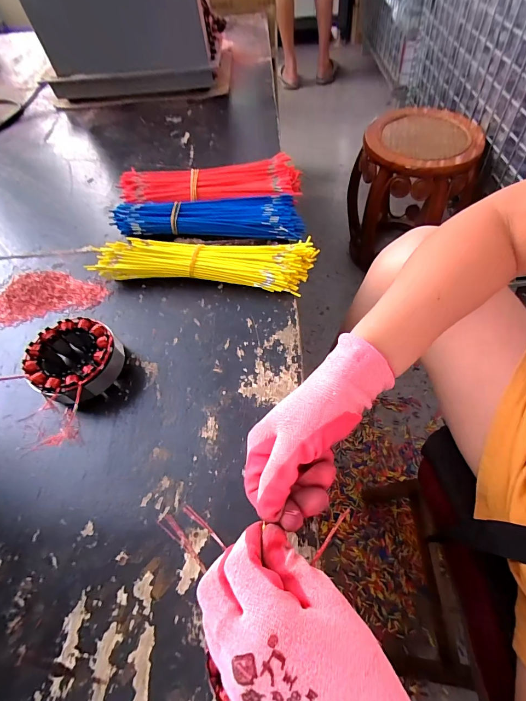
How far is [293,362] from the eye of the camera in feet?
1.16

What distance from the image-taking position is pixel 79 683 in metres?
0.23

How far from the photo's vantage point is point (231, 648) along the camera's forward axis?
0.16m

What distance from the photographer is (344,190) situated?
143.5 cm

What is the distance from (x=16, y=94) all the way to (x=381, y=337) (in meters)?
1.03

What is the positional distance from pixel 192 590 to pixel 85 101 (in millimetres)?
892

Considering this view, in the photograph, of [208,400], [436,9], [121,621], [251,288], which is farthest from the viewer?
[436,9]

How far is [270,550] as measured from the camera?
0.677 feet

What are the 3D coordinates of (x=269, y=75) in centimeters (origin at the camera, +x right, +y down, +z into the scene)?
(2.4, -56.8, 75.8)

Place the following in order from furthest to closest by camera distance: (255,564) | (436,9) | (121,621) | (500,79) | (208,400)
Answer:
1. (436,9)
2. (500,79)
3. (208,400)
4. (121,621)
5. (255,564)

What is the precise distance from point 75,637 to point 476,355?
1.505 feet

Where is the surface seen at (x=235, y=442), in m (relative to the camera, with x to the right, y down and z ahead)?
(-0.023, 0.090, 0.314)

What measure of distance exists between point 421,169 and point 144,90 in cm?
64.1

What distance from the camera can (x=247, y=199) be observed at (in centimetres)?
48.9

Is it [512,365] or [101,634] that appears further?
[512,365]

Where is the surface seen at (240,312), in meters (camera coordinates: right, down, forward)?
(-0.022, -0.041, 0.404)

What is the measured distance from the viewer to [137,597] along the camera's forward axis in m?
0.26

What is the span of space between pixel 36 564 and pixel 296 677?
24.3cm

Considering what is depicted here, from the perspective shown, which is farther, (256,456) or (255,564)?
(256,456)

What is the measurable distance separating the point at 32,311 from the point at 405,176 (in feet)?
2.88

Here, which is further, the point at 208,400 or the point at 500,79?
the point at 500,79

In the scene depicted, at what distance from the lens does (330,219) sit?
1.34 m

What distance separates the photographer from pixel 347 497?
780mm
